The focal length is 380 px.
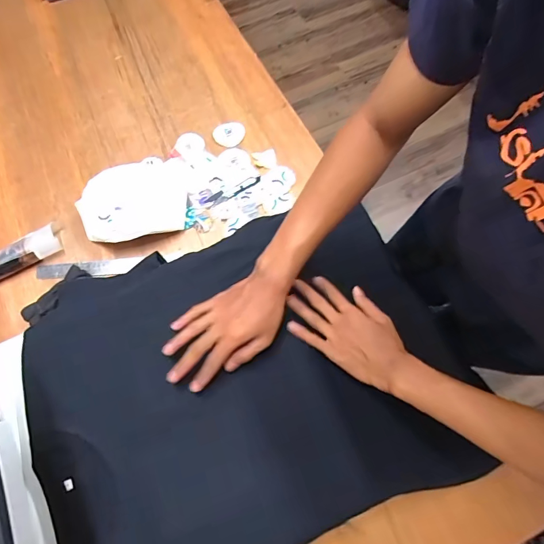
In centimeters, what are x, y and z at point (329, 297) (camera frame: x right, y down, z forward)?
(8.4, 3.7, 59.5)

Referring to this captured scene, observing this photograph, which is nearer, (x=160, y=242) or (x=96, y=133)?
(x=160, y=242)

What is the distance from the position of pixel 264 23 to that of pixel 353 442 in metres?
2.116

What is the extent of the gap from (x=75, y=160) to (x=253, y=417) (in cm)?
62.0

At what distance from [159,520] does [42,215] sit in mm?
582

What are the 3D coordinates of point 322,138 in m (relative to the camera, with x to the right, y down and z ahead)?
(0.222, -0.604, 1.734)

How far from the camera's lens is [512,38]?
0.879ft

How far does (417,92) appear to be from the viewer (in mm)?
396

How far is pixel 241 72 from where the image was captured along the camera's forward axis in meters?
0.858

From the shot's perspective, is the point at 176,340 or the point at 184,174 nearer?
the point at 176,340

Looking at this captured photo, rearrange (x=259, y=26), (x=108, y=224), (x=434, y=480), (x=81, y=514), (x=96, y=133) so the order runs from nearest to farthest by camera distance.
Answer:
(x=81, y=514)
(x=434, y=480)
(x=108, y=224)
(x=96, y=133)
(x=259, y=26)

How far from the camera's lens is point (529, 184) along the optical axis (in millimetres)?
313

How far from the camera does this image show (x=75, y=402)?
1.676 feet

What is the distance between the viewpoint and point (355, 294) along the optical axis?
0.608 metres

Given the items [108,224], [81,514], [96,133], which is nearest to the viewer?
[81,514]

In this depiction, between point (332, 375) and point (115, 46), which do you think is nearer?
point (332, 375)

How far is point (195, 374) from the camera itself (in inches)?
20.00

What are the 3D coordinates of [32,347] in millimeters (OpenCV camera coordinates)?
(-349, 109, 524)

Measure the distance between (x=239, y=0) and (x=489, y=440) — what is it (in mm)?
2349

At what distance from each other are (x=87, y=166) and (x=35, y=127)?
165 mm

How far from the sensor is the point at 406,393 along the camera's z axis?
500 millimetres

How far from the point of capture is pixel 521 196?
12.79 inches

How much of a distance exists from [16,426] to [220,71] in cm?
80.9
